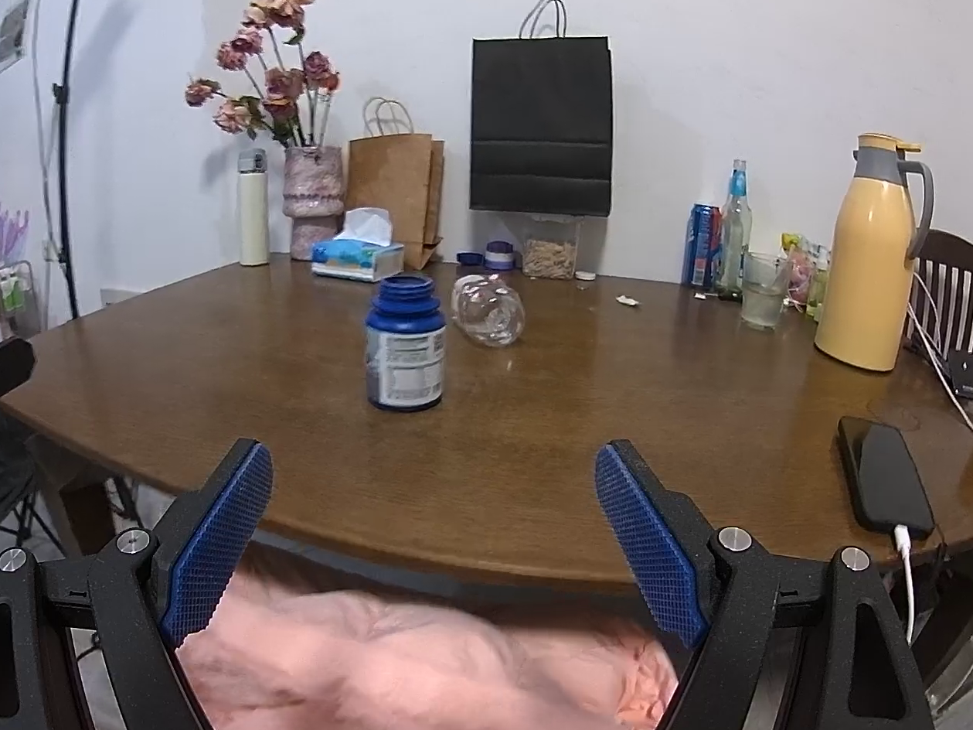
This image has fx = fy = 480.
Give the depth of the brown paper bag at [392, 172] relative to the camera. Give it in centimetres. 91.0
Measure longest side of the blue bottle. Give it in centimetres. 10.6
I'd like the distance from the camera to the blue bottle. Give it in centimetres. 35.4
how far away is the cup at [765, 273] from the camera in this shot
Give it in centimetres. 57.7
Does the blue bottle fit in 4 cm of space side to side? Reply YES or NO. NO.
